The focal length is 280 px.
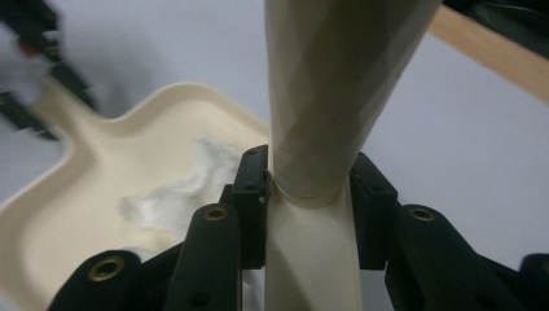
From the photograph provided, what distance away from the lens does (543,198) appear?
197mm

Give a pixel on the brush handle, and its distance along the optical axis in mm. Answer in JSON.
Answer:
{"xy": [330, 97], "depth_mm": 47}

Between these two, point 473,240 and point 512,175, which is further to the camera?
point 512,175

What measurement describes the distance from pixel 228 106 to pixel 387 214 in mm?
181

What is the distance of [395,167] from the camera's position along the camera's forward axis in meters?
0.21

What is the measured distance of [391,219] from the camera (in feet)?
0.25

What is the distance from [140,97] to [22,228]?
0.13 meters

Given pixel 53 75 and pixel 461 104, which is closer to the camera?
pixel 53 75

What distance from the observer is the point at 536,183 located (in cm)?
20.4

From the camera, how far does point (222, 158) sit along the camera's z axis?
20.7 cm

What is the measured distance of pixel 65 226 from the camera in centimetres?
18.6

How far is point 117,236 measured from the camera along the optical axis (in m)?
0.18

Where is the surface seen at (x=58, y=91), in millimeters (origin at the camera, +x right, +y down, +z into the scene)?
(-156, -47, 203)

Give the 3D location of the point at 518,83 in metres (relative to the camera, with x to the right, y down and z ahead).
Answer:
(0.253, -0.075, 0.288)

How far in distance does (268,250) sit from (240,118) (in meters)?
0.17

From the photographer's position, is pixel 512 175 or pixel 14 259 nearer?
pixel 14 259

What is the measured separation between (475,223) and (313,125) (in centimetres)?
19.2

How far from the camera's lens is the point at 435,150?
220 millimetres
